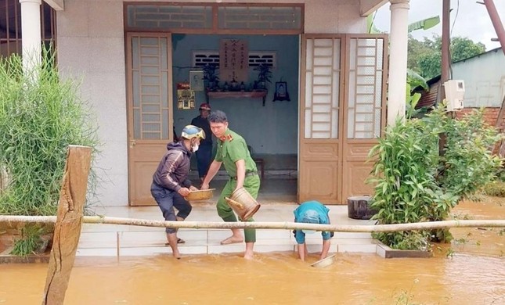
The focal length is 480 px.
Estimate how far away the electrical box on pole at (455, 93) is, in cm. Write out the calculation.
Opposite edges: (453, 79), (456, 110)
Real size ≈ 37.1 cm
Size in the image = √((456 - 453)² + (110 - 79)²) = 31 px
Depth = focal length · real size / size in the image = 480 · 37.1 / 31 = 574.5 cm
